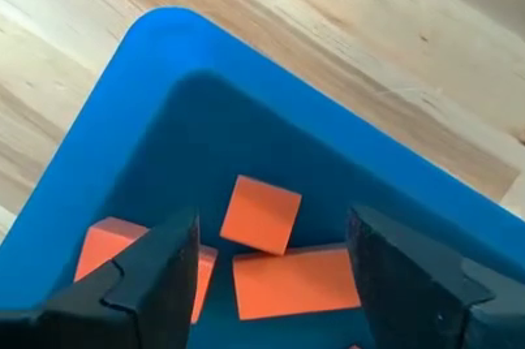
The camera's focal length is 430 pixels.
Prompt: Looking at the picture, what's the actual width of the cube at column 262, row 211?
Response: 30 millimeters or so.

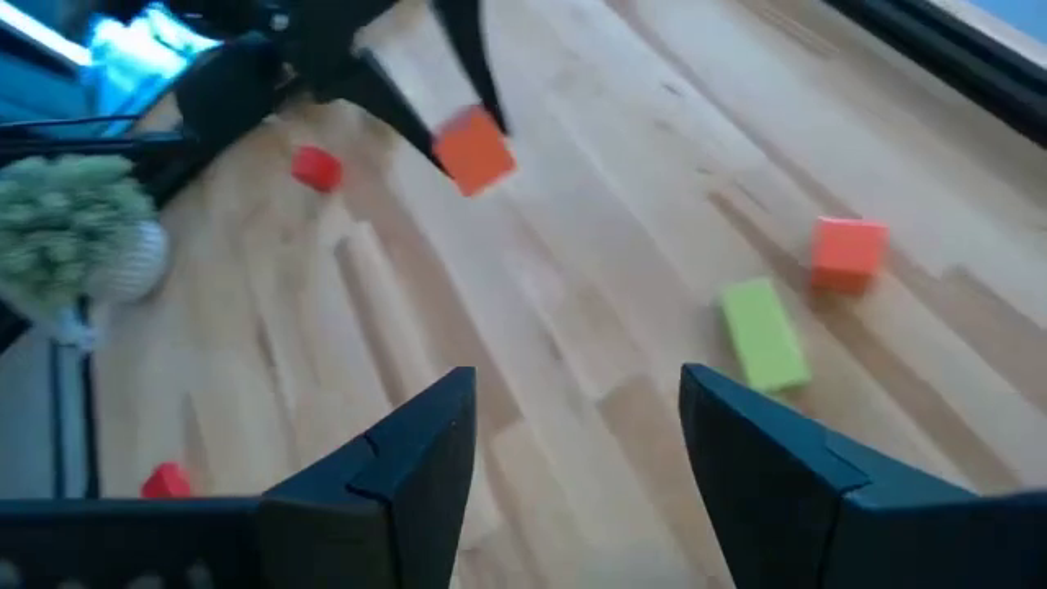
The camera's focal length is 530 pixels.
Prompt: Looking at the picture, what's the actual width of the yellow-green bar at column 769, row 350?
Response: 31 millimeters or so.

